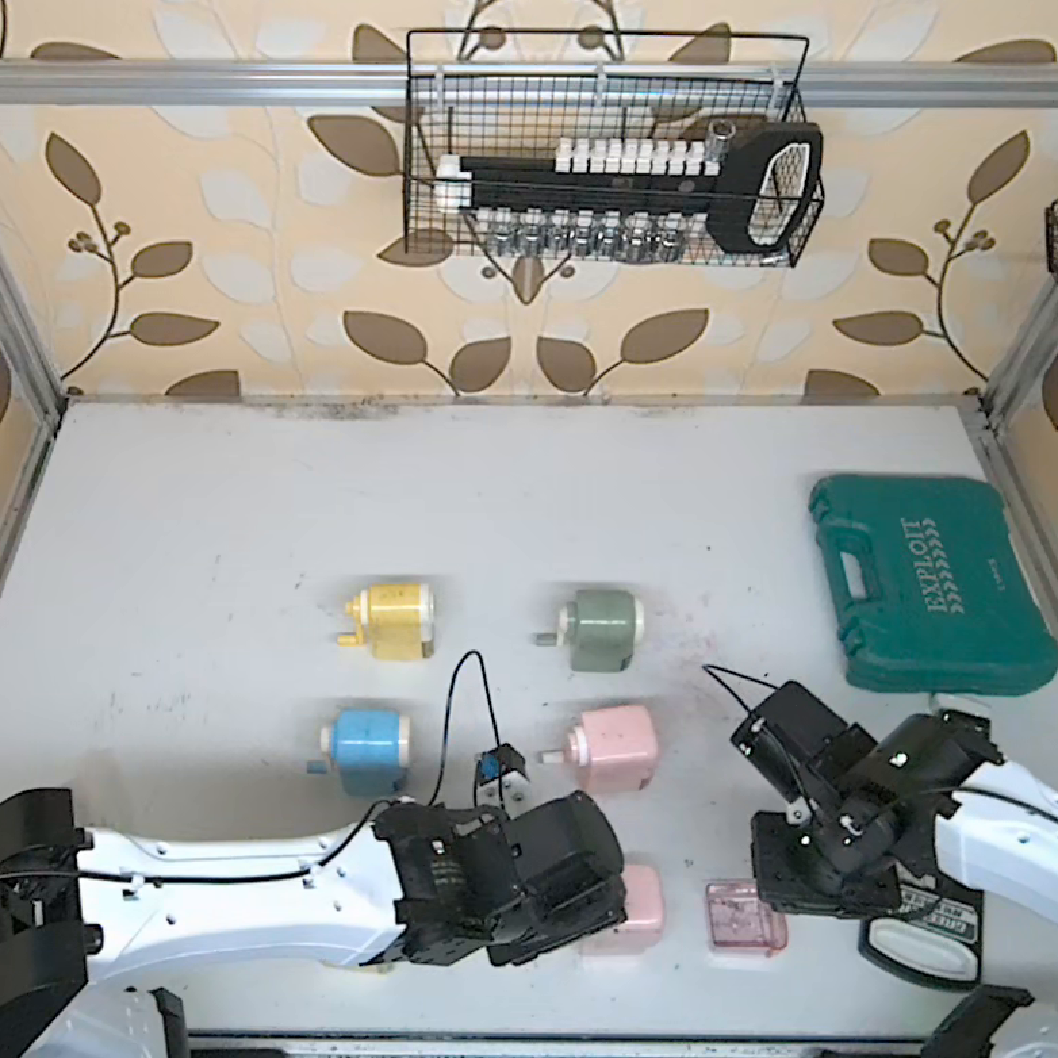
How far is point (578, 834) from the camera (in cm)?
59.0
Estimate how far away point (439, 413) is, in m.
1.231
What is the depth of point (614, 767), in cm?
86.3
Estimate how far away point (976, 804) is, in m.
0.551
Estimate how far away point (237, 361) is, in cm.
121.7
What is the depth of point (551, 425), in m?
1.220
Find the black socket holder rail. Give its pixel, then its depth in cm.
(756, 180), 84.6 cm
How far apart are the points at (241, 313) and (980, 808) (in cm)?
91.4
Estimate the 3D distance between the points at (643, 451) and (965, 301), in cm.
40.4
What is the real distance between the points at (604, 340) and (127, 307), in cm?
56.1
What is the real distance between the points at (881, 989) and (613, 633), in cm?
36.3
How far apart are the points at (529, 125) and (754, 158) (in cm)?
22.8
